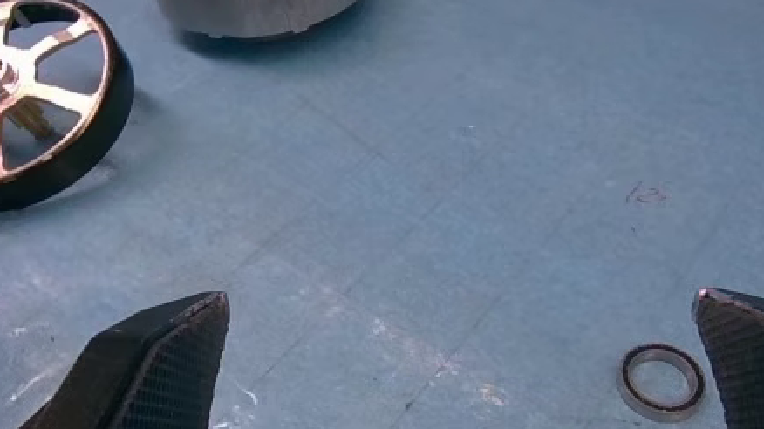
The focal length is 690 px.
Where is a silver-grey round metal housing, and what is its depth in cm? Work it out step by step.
Position in the image: (665, 412)
Edges: (618, 382), (703, 382)
Size in pixels = 703 - 618 = 85 px
True size ~ 2.1 cm
Depth = focal length * true size / size in pixels = 690 * 2.1 / 85 = 17.0 cm
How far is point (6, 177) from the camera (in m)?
0.226
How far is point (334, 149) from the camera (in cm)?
24.5
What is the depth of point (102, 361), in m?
0.076
